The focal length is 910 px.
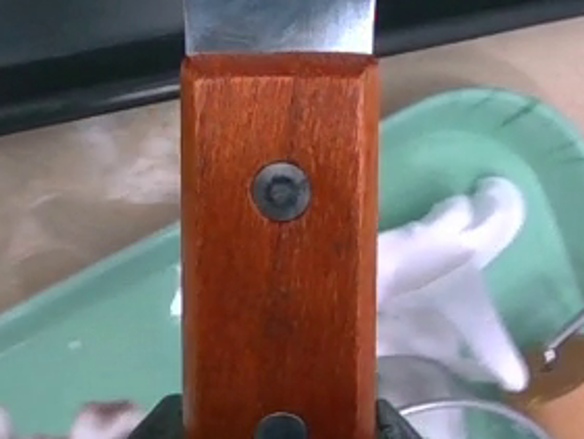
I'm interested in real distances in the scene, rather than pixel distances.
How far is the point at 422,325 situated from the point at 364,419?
14.1cm

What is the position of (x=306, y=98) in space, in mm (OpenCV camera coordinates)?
(2, -13, 101)

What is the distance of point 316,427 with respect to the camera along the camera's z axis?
0.104 metres

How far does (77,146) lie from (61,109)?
21 mm

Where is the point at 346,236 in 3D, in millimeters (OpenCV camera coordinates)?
(6, 2, 102)

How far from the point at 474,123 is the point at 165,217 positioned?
8.8 cm

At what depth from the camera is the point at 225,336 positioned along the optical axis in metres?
0.103

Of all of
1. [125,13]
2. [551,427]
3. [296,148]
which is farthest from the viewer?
[551,427]

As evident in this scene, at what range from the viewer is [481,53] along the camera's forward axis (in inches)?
10.03

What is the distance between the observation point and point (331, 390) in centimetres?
10.3

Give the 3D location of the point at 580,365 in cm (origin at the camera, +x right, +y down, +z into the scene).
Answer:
(7.9, 4.0, 24.5)

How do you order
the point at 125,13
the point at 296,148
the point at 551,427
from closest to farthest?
the point at 296,148 < the point at 125,13 < the point at 551,427

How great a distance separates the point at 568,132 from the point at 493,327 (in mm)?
57

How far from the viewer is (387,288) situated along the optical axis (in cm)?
23.8

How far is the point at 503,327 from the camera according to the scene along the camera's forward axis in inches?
10.27

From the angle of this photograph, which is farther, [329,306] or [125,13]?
[125,13]

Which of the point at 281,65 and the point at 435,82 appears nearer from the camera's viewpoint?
the point at 281,65

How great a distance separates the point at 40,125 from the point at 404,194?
0.098 meters

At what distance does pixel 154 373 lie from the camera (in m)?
0.232

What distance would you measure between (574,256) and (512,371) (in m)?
0.041

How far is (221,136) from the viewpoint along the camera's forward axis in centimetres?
10.1

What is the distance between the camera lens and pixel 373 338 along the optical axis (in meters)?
0.105

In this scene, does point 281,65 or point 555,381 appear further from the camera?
point 555,381
